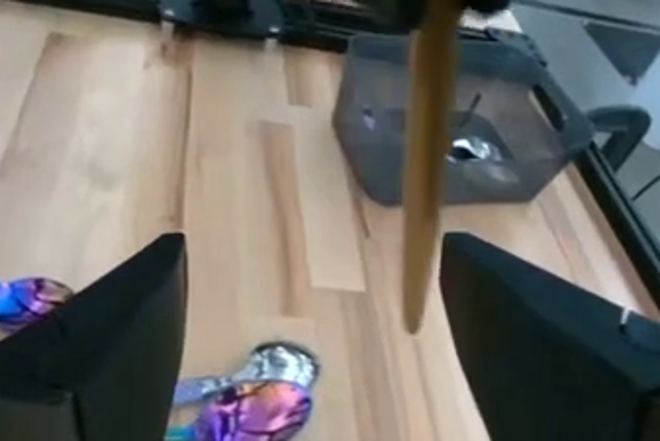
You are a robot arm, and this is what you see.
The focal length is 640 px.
State the up/down offset of the iridescent teal-handled spoon @ (22,298) from the gripper's pointing line in the gripper's own frame.

16.5 cm down

State the lateral offset of the iridescent teal-handled spoon @ (22,298) with respect to the gripper tips.

15.7 cm to the left

So how far away from us is the iridescent teal-handled spoon @ (22,298) in this picture?

38.5 cm

